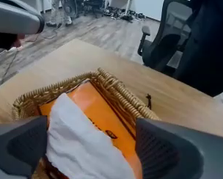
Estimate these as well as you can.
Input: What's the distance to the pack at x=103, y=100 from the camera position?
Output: Roughly 15.9 centimeters.
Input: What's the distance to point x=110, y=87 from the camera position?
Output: Roughly 16.1 centimeters.
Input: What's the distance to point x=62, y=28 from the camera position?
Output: Roughly 206.3 centimeters.
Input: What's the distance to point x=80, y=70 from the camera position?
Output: Roughly 29.3 centimeters.
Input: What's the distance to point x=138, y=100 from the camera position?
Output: Roughly 15.2 centimeters.
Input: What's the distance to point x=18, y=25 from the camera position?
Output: Roughly 8.1 centimeters.
